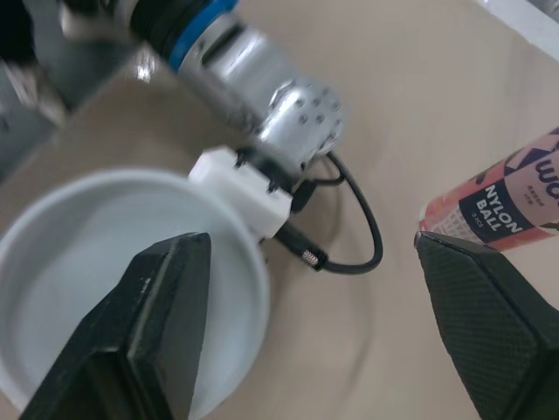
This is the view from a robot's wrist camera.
what depth is the point at 61,271 at
Answer in cm. Roughly is fine. Answer: ~9 cm
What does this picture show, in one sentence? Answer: It shows a robot gripper's view of a beige surface holding a white round dish and a pink labelled container, with another robot arm reaching in from above.
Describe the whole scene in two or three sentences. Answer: A camera looks down past two dark gripper fingers at a beige surface, with a round white dish on the left and a pink container labelled "NYLON BALL" on the right. A silver and black robot arm with a blue band reaches in from the top, with a white block and a looping black cable at its end. The background at the upper left is blurry and grey.
What's the straight distance from the spot at 332,381 over to the spot at 196,62 in cm? Roughly is fine. Answer: ~23 cm
How distant is the spot at 330,290 from the point at 61,271 in cm? Roughly is fine. Answer: ~20 cm
Of the spot at 332,381 and the spot at 210,360, which is a longer way from the camera? Answer: the spot at 332,381
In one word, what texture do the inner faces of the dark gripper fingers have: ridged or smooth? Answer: Ridged
